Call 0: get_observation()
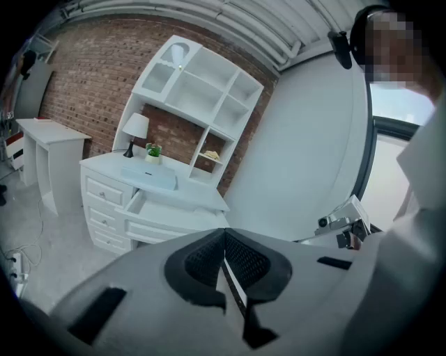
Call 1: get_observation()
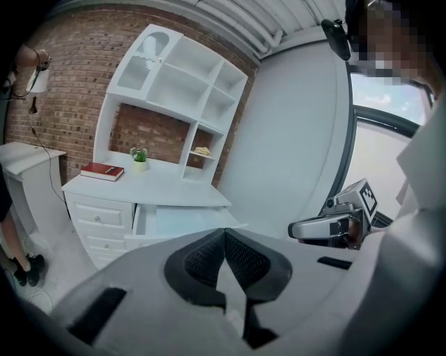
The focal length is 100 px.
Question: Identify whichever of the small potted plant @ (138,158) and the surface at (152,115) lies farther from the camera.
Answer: The surface at (152,115)

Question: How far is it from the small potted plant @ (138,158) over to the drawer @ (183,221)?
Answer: 0.572 m

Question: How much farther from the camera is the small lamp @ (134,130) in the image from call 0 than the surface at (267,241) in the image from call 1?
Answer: 0.544 m

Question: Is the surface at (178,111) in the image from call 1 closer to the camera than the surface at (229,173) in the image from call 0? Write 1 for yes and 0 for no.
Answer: 1

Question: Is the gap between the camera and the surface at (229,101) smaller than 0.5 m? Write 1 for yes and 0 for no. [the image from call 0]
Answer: 0

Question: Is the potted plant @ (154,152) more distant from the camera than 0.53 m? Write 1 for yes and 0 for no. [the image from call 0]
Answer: 1

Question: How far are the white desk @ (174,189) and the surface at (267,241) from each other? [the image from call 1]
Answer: 0.689 m

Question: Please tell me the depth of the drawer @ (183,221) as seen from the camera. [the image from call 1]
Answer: 0.575 m

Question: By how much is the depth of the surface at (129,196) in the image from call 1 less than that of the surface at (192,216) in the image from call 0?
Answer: 0.249 m

